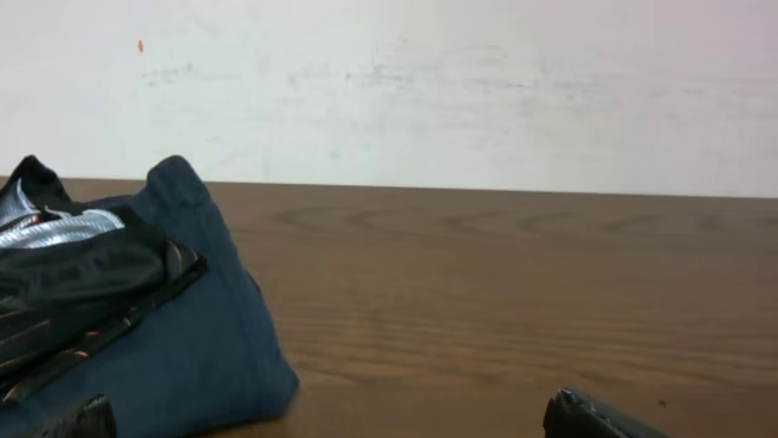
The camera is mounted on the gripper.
From the jaws, how far left or right is the navy cloth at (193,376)? Use cm. Return JSON. Positive means right. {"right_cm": -7.7}
With 20 centimeters more along my pointing direction, would I still be short of the navy cloth? Return JSON. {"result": false}
